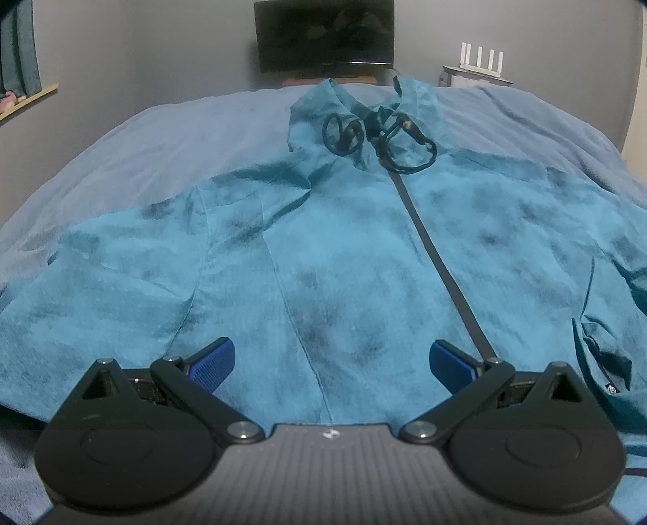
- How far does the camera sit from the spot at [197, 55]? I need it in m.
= 1.436
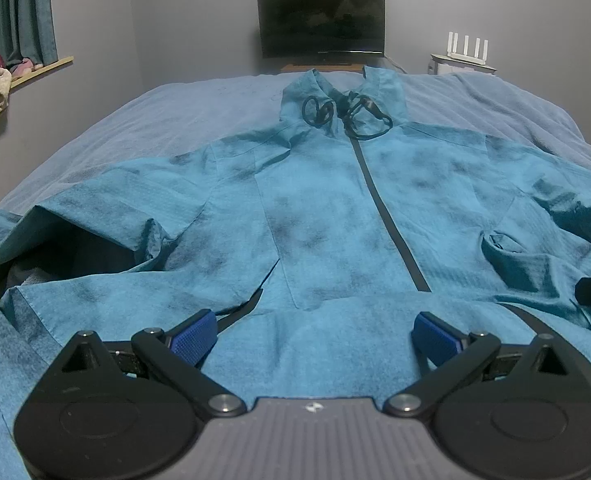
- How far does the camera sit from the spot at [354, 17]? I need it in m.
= 1.428
